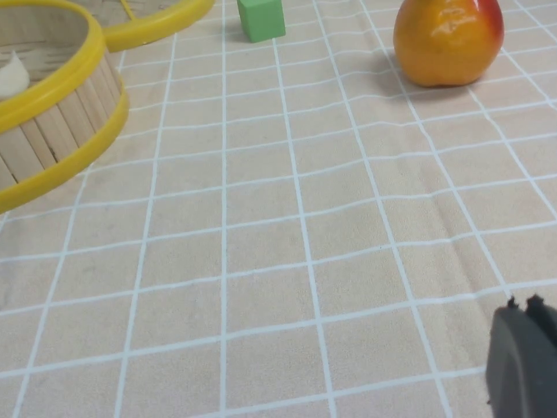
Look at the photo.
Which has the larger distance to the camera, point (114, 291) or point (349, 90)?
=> My answer is point (349, 90).
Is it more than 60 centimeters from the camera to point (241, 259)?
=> No.
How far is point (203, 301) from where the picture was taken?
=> About 28.4 centimeters.
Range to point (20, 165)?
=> 35.4 centimeters.
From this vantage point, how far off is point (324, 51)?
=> I'd estimate 47.4 centimeters.
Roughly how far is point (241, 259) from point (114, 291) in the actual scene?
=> That's roughly 7.1 centimeters.
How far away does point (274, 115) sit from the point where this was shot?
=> Depth: 40.7 centimeters.
